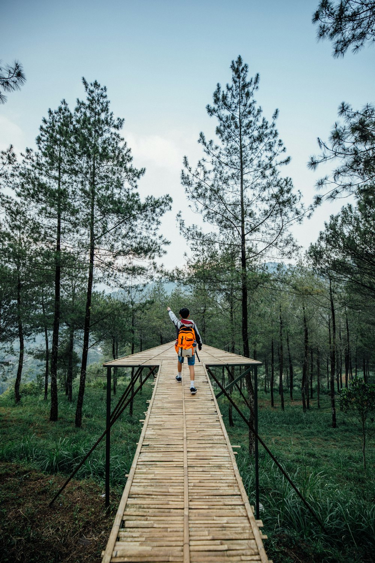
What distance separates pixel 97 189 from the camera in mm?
10320

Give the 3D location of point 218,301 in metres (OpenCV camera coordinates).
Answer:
(2.03, 1.30, 15.63)

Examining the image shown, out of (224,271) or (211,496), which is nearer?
(211,496)

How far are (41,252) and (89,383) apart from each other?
2449cm

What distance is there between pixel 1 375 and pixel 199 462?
686 inches

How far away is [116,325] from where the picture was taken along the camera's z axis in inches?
461

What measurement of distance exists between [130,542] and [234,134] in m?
11.7

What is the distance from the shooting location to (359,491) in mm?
7270

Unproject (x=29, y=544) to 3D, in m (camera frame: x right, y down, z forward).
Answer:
(-2.82, 4.68, 4.30)

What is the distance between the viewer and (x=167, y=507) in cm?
316

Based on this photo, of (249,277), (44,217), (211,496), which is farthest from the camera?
(44,217)

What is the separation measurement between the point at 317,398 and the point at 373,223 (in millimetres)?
20660

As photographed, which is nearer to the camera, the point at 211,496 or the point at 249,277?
the point at 211,496

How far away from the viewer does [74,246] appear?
10750mm

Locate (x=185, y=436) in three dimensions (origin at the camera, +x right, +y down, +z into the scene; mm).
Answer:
(-45, 2881, 4484)

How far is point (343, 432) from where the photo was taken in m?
14.8

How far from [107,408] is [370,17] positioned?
380 inches

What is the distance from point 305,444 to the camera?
42.8 ft

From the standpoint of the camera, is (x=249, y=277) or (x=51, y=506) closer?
(x=51, y=506)

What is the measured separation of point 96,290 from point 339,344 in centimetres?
1899

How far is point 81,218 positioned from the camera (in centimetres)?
1053

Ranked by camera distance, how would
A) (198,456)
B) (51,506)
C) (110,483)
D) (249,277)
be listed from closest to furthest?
(198,456)
(51,506)
(110,483)
(249,277)

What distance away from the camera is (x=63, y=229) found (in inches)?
427
